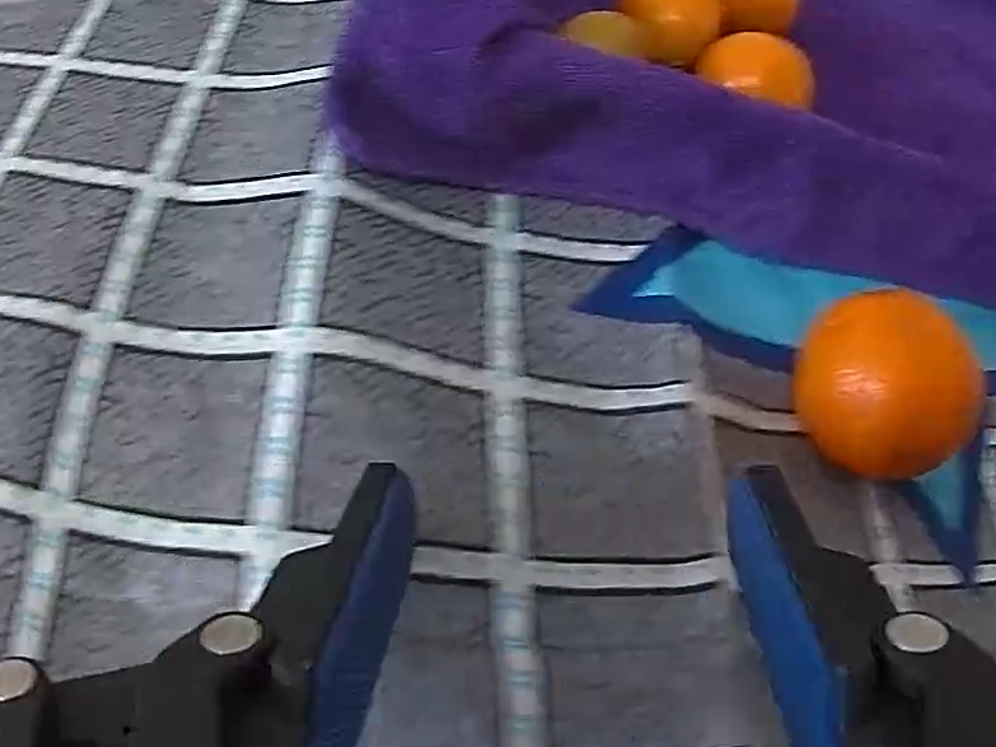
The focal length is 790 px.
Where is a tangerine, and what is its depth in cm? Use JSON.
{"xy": [885, 386], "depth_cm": 14.5}
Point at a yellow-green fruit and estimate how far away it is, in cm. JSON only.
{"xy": [609, 23], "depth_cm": 19.6}
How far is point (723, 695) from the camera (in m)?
0.123
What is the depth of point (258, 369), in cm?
13.7
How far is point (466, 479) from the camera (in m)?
0.138
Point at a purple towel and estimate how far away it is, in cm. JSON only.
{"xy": [927, 173], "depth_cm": 18.4}
